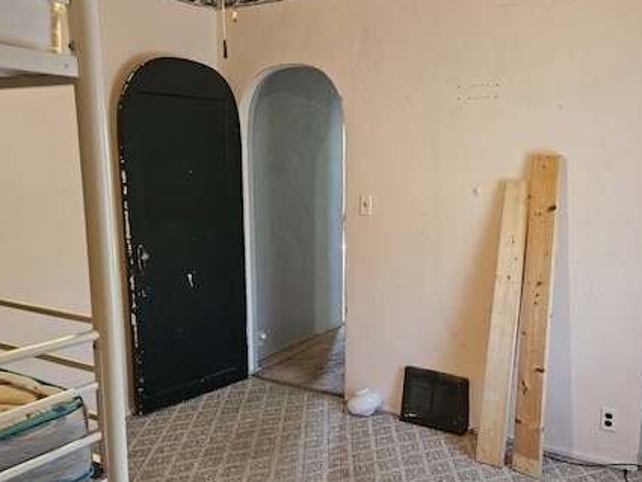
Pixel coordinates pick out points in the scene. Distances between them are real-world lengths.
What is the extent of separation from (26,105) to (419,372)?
243cm

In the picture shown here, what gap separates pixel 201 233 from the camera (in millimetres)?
3620

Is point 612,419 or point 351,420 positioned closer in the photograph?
point 612,419

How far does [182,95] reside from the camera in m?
3.48

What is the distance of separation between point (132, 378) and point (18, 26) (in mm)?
2685

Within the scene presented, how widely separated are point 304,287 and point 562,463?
2609 mm

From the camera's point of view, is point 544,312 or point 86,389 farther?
point 544,312

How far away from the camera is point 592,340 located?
2708mm

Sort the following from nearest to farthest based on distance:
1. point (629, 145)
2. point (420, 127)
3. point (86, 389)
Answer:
point (86, 389) < point (629, 145) < point (420, 127)

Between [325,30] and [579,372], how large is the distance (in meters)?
2.35

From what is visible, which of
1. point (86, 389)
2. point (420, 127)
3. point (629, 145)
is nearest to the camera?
point (86, 389)

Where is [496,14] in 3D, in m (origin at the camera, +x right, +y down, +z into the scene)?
(0.87, -1.12, 2.86)

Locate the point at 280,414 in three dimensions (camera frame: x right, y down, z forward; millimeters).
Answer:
(-239, 1036, 3392)

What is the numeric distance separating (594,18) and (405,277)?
1.60 metres

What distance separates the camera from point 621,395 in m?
2.66

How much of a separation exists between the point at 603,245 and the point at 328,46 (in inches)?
74.5

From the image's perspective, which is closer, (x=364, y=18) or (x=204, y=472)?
(x=204, y=472)

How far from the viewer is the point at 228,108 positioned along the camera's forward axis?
375 centimetres

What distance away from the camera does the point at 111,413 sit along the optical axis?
3.99ft

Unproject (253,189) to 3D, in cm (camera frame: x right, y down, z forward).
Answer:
(-46, -35, 405)

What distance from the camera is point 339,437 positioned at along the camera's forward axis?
3.07m

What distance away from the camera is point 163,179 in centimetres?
341

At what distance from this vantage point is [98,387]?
3.96ft
